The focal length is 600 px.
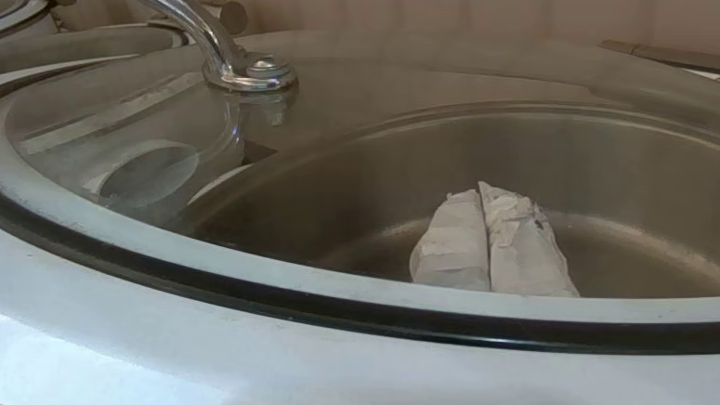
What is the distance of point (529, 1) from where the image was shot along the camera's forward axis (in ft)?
1.35

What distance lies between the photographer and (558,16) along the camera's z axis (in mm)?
400

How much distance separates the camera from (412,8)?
50.0 centimetres

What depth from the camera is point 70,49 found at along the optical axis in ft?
2.09

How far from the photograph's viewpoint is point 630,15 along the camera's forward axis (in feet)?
1.18
